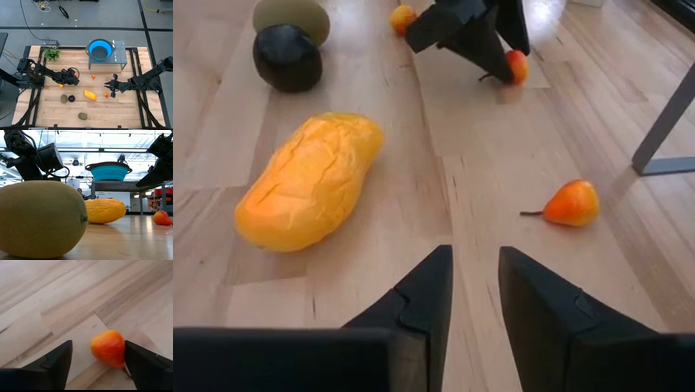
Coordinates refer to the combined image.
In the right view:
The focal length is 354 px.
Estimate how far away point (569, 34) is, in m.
0.446
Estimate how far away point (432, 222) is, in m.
0.241
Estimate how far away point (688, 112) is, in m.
0.350
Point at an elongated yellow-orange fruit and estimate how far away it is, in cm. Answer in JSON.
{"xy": [310, 178], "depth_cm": 19.3}
